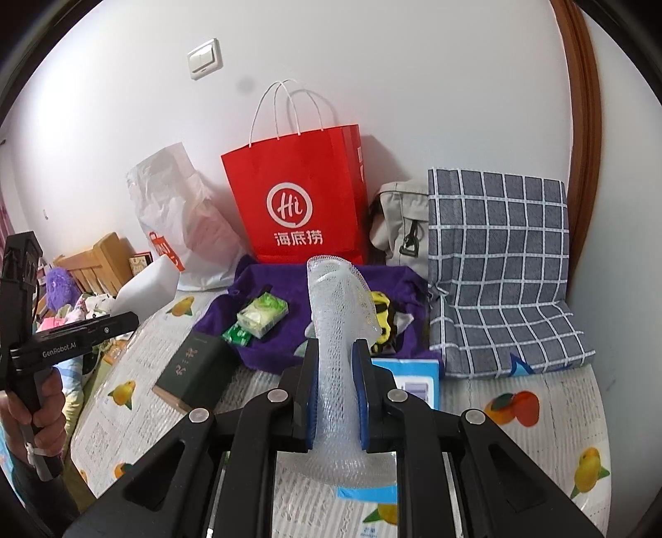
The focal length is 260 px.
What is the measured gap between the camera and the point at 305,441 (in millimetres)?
62

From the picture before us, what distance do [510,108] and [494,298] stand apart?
374 millimetres

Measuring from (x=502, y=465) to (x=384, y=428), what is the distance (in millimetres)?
38

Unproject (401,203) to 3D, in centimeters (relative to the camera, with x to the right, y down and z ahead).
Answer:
(10.8, -12.9, 40.0)

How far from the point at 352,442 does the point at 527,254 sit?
0.399 m

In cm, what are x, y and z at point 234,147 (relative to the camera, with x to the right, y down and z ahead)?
(-23.1, -30.5, 48.9)

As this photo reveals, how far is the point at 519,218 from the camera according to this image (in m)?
0.309

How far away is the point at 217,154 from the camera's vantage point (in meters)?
0.505

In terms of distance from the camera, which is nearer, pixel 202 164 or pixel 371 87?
pixel 371 87

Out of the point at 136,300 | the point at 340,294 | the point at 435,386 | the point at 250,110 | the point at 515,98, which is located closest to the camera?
the point at 340,294

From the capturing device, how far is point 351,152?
376 millimetres

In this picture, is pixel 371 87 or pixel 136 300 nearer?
pixel 136 300

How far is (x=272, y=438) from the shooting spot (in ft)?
0.200

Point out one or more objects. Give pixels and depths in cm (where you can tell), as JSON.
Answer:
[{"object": "green tissue pack", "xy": [263, 314], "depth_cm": 39.6}, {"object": "purple cloth", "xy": [298, 331], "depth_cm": 39.8}, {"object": "grey bag", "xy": [399, 223], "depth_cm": 42.3}, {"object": "dark green book", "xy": [199, 373], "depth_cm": 28.5}, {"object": "checked cushion", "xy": [501, 264], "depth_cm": 33.4}, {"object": "white foam net sleeve", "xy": [337, 331]}]

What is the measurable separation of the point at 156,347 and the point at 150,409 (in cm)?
15.2

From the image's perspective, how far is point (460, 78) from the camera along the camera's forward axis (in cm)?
31.8

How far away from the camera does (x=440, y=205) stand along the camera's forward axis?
0.324 meters

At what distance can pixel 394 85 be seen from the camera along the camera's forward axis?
0.360m
